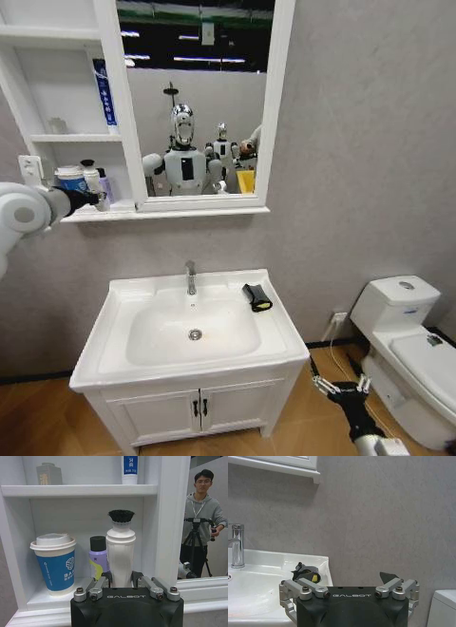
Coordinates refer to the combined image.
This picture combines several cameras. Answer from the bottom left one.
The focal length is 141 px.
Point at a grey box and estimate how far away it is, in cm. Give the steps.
Location: (49, 473)
Edge pixels: (37, 473), (61, 473)
Apparent span = 61 - 37 = 24 px
Physical span: about 4.4 cm
Distance = focal length * physical span / apparent span = 141 * 4.4 / 24 = 25.9 cm
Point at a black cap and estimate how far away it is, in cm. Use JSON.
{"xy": [98, 543], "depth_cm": 29.5}
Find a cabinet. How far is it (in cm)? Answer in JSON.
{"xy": [78, 490], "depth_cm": 23.9}
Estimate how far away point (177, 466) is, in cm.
22.9
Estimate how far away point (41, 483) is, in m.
0.264
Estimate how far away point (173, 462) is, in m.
0.227
